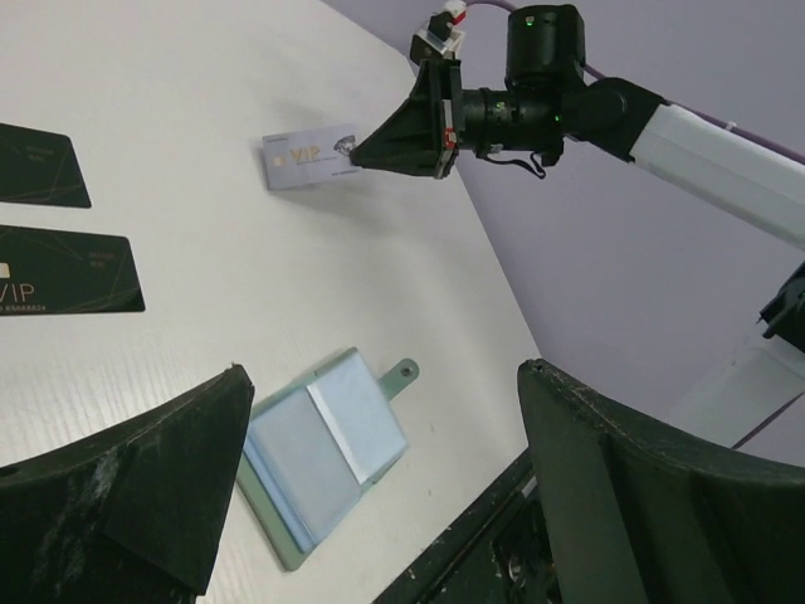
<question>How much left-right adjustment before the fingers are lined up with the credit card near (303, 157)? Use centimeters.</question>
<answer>left 9cm</answer>
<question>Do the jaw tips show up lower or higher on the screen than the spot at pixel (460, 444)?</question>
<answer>higher</answer>
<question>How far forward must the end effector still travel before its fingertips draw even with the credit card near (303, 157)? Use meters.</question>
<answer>0.32m</answer>
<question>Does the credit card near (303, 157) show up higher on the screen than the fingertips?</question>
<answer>yes</answer>
